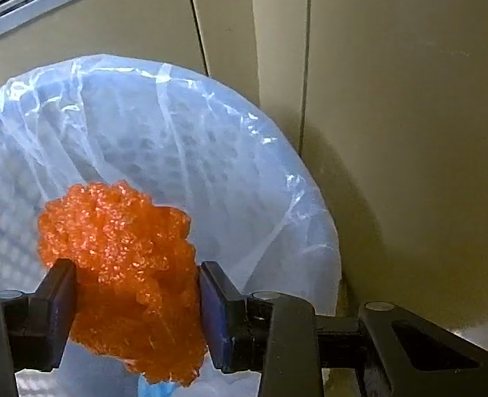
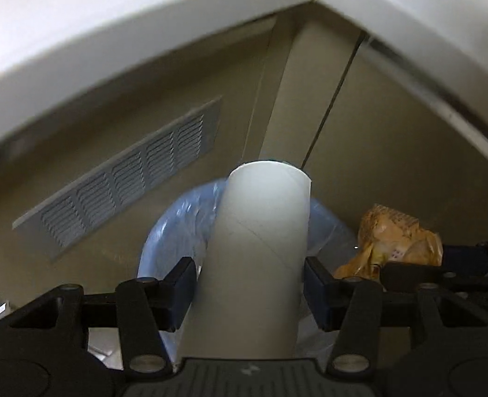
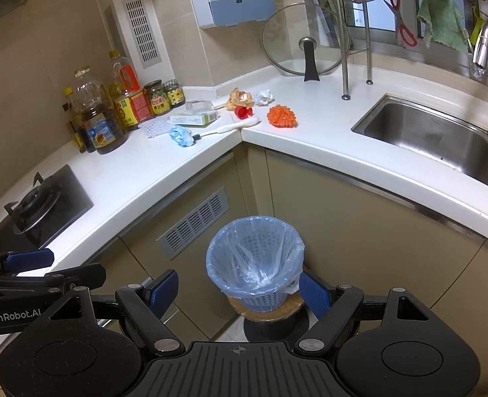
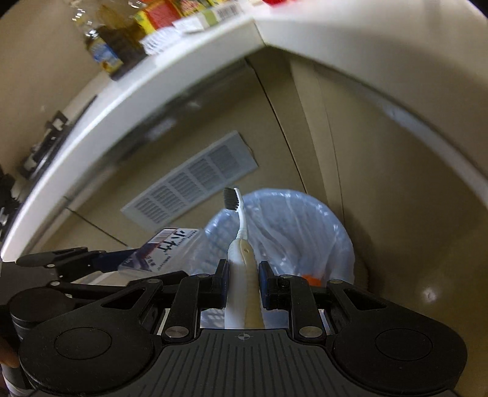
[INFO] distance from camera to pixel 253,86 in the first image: 17.1 in
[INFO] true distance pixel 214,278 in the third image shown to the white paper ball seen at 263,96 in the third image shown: 20.0 in
